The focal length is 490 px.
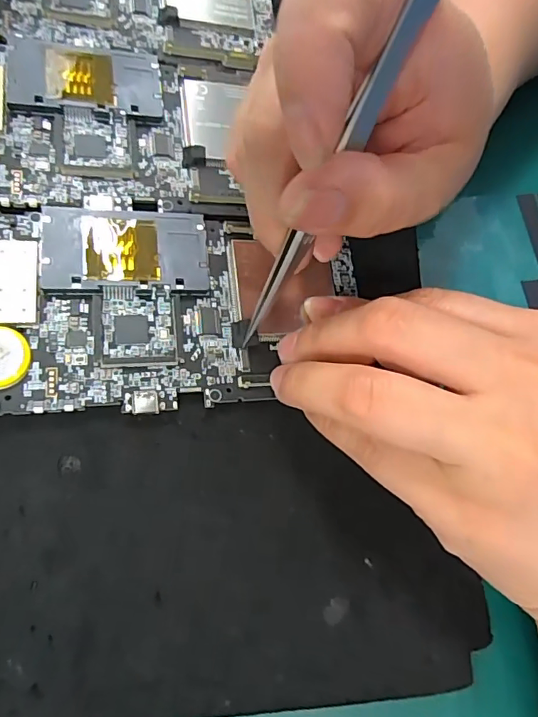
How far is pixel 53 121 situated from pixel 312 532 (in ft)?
0.589

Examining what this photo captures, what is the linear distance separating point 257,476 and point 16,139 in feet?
0.498

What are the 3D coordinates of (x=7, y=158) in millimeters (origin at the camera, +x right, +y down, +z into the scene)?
(-95, -73, 180)

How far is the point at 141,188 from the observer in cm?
19.1

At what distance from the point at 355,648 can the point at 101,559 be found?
0.086m

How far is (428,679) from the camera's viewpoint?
162 mm

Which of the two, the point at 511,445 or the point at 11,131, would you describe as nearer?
the point at 511,445

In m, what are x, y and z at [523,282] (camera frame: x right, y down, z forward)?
(0.132, -0.039, 0.251)

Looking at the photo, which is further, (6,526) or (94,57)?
(94,57)

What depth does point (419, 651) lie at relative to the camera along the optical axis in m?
0.164

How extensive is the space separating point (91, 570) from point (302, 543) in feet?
0.219

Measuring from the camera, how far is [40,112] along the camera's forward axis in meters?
0.187

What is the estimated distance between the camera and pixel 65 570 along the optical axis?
5.78 inches

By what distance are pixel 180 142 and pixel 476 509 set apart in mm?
174

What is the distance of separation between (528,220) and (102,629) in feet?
0.887

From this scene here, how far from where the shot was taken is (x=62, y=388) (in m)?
0.159

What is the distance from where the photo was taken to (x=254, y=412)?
17.8 centimetres

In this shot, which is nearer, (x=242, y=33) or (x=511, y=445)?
(x=511, y=445)

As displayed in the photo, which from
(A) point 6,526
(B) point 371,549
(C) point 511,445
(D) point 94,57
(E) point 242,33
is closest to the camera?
(C) point 511,445

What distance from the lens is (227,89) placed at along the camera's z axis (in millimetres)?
213

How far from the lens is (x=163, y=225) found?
183 mm

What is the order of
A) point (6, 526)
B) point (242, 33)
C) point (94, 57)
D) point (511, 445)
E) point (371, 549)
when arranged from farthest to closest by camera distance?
point (242, 33) > point (94, 57) > point (371, 549) > point (6, 526) > point (511, 445)

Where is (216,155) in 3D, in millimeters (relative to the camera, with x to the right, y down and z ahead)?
(-21, -83, 201)
